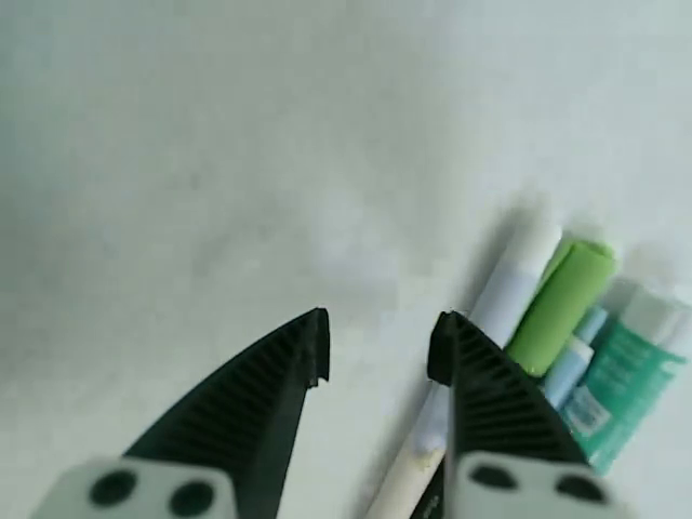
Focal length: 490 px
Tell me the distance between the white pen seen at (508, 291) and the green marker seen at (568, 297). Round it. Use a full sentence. The green marker seen at (568, 297) lies at a distance from the white pen seen at (508, 291) of about 0.02 m.
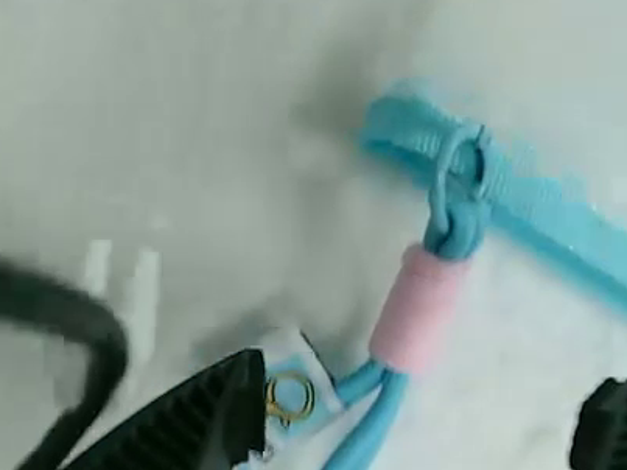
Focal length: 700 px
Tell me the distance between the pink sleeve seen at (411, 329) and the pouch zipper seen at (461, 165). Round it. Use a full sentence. The pouch zipper seen at (461, 165) lies at a distance from the pink sleeve seen at (411, 329) of about 0.04 m.
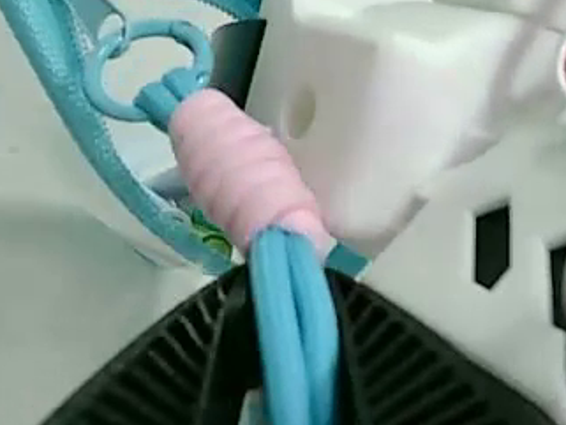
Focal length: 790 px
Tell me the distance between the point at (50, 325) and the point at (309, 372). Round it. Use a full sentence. The point at (309, 372) lies at a distance from the point at (50, 325) of about 0.30 m.
